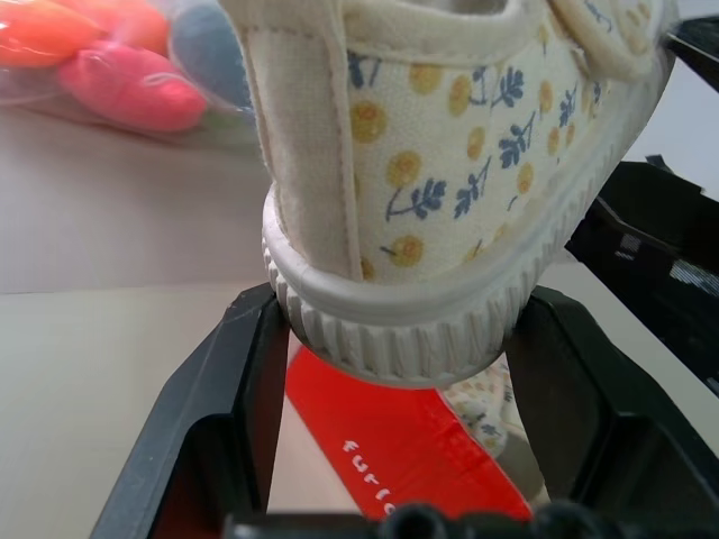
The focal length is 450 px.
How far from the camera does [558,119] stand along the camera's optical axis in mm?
77

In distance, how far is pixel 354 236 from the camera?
6.2 cm

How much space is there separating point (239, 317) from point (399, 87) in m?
0.05

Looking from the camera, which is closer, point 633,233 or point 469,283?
point 469,283

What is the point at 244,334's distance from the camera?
7.5cm

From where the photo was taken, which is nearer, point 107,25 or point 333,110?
point 333,110

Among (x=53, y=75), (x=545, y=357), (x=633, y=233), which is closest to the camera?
(x=545, y=357)

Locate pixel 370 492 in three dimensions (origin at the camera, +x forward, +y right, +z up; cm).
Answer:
(19.6, 0.5, -9.8)

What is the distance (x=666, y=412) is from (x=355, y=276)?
1.89 inches

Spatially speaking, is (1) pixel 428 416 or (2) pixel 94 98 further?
(2) pixel 94 98

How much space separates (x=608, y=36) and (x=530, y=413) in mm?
70

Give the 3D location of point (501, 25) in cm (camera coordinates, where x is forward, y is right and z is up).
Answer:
(5.7, 1.8, 3.2)

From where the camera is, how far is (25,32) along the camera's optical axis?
25.7 centimetres

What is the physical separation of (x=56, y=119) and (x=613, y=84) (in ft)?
1.07

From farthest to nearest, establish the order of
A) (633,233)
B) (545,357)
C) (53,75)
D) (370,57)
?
1. (53,75)
2. (633,233)
3. (545,357)
4. (370,57)

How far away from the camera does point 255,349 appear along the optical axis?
0.07m

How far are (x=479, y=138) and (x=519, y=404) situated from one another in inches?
2.07

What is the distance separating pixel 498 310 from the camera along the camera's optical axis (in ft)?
0.25

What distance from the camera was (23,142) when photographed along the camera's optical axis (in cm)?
26.1

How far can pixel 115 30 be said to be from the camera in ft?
0.94

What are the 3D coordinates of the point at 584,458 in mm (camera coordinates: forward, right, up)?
(66, 34, -28)

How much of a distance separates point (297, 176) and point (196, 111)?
0.30m

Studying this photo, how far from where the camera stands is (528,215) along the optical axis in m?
0.08
